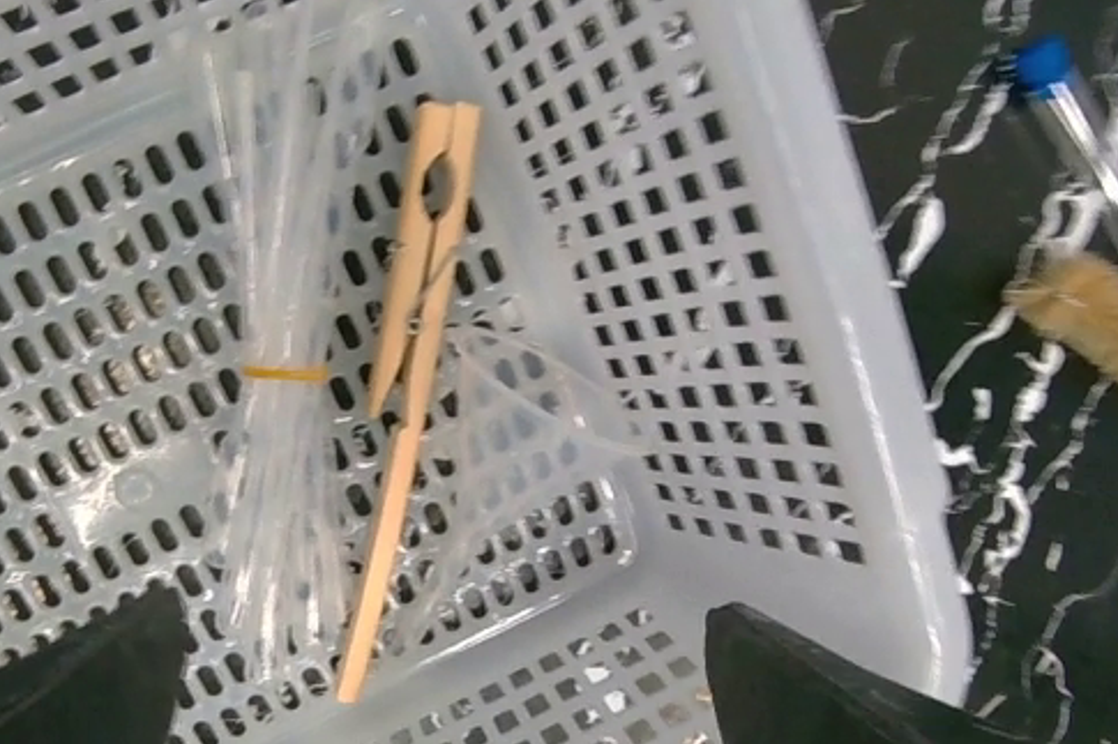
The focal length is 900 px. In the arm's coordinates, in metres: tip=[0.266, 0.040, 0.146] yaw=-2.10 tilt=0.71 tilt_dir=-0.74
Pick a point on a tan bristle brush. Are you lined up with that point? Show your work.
Tan bristle brush: pixel (1079, 300)
Where the gripper would land, going straight down: (380, 491)
Error right in the image ≈ 0.231 m
Error up in the image ≈ 0.061 m
Image right, in the arm's axes = (cos(yaw), sin(yaw)) = (cos(-2.10), sin(-2.10)) = (-0.505, -0.863)
Image up, in the arm's axes = (-sin(yaw), cos(yaw)) = (0.863, -0.505)
Move = error right × image right + error up × image up = 0.231 × (-0.505, -0.863) + 0.061 × (0.863, -0.505) = (-0.064, -0.230) m
Target = tip + move = (0.266, 0.040) + (-0.064, -0.230) = (0.202, -0.190) m
Distance to move = √((-0.064)² + (-0.230)²) = 0.239 m
Lined up (within 0.02 m)? 0.239 ≥ 0.02, so no
